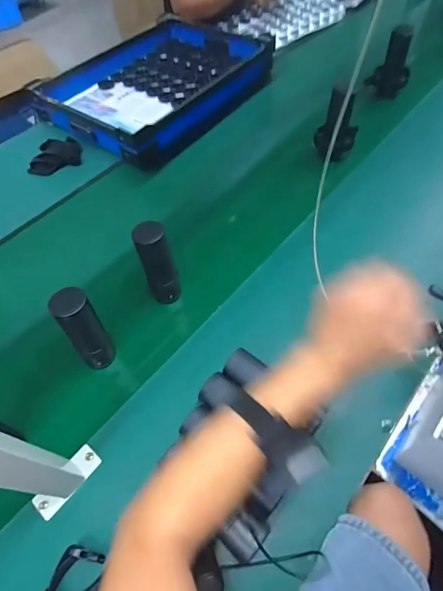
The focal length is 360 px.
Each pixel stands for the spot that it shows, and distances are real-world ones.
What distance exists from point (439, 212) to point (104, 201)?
2.794ft

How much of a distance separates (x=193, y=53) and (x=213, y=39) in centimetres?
10.5

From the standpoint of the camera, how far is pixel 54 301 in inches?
20.47

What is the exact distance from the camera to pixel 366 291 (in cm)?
36.0

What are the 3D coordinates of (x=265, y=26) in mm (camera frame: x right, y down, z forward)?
(162, -994, 1332)

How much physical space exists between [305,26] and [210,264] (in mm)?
1021

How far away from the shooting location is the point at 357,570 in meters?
0.401

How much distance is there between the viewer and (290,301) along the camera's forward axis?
0.654m

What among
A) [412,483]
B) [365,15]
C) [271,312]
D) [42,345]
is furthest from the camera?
[365,15]

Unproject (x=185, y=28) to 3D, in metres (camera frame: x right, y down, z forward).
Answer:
(-0.130, -0.971, 1.313)

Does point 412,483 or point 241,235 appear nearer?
point 412,483

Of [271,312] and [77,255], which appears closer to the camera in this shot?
[271,312]

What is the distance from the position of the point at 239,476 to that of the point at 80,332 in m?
0.360

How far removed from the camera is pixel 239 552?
1.442 feet

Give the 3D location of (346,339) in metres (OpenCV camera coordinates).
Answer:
(0.125, 0.044, 0.361)

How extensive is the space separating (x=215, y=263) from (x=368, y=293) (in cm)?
66.9

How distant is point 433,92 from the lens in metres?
1.028

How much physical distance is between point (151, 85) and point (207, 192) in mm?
501

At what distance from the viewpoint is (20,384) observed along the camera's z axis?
782 mm

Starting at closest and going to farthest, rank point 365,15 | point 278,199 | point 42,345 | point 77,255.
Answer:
point 42,345
point 278,199
point 77,255
point 365,15

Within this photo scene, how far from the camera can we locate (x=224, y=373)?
1.863 feet

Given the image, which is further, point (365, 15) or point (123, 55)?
point (365, 15)

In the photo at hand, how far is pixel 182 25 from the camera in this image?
131.7 cm
